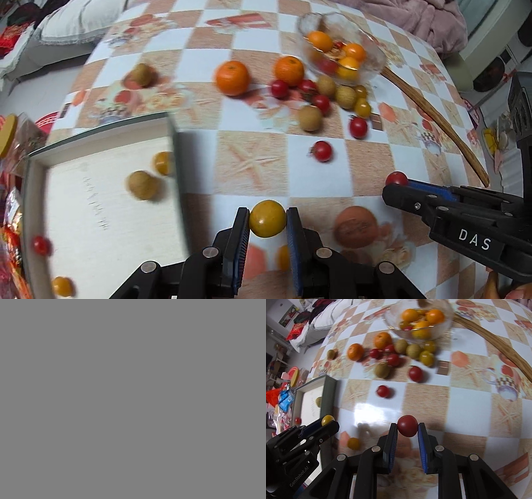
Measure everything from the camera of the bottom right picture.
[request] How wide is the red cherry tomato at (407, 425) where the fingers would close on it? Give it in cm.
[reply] 2.1
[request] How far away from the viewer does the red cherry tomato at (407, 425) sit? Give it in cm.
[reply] 11.5
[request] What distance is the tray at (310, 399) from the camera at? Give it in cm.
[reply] 25.2
